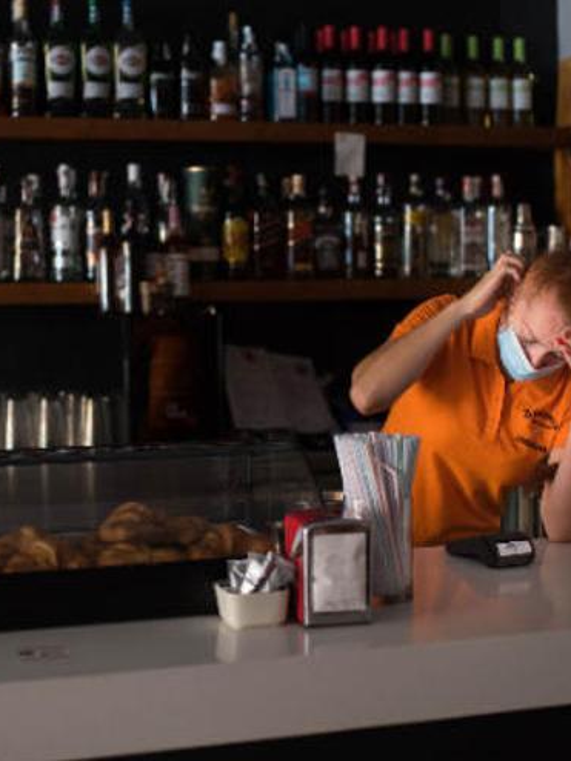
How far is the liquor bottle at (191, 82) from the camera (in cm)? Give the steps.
Opposite edges: (191, 36), (193, 120)
Real span ≈ 22.2 cm
Apparent span = √((193 - 191)² + (120 - 36)²) = 84 px
Focal length ≈ 1430 px
Distance from the camera = focal length · real span / apparent span = 1430 · 22.2 / 84 = 377.9 cm
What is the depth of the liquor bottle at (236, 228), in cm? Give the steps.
Opposite edges: (235, 166), (234, 278)
Real span ≈ 29.7 cm
Apparent span = √((235 - 234)² + (278 - 166)²) = 112 px
Distance from the camera = focal length · real span / apparent span = 1430 · 29.7 / 112 = 379.2 cm
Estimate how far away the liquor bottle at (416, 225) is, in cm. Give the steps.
Opposite edges: (415, 172), (413, 278)
Real span ≈ 29.2 cm
Apparent span = √((415 - 413)² + (278 - 172)²) = 106 px
Distance from the camera = focal length · real span / apparent span = 1430 · 29.2 / 106 = 393.9 cm
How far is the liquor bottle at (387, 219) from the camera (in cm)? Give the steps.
Opposite edges: (385, 173), (384, 278)
Real span ≈ 28.8 cm
Apparent span = √((385 - 384)² + (278 - 173)²) = 105 px
Distance from the camera = focal length · real span / apparent span = 1430 · 28.8 / 105 = 392.2 cm
